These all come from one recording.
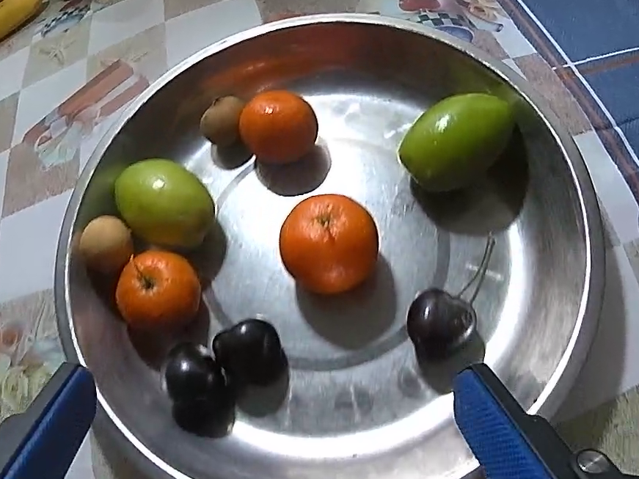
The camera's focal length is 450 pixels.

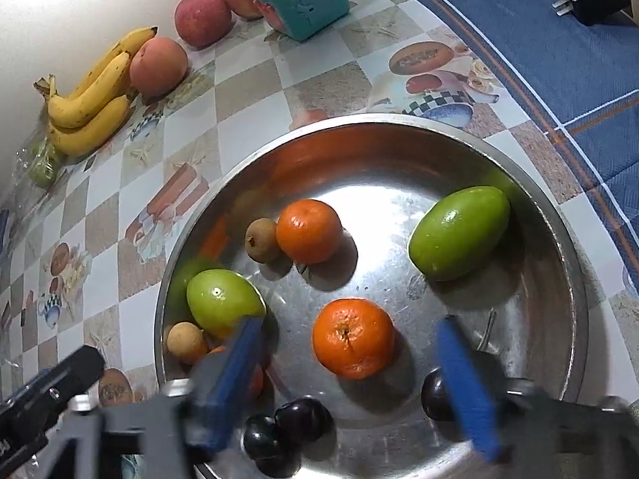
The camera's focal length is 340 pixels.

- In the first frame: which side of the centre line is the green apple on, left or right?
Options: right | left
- left
